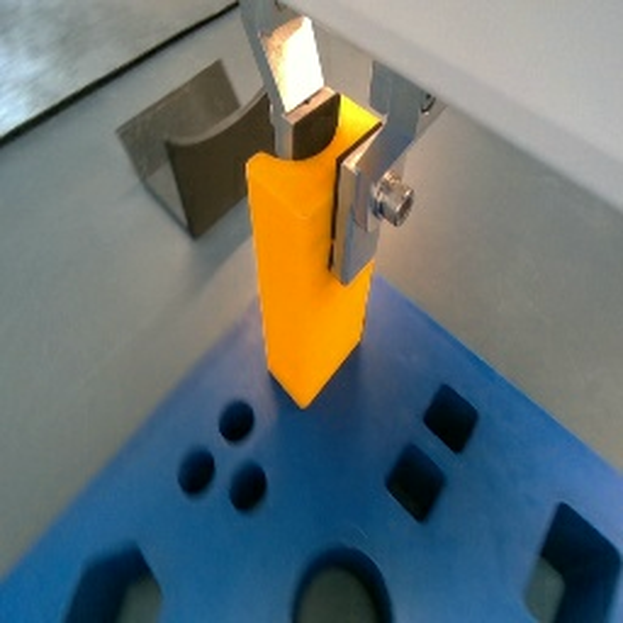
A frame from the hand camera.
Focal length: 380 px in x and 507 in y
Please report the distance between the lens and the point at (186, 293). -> About 298 millimetres
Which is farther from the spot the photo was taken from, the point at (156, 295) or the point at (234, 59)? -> The point at (234, 59)
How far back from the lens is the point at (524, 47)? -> About 60 millimetres
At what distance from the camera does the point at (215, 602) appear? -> About 160 millimetres
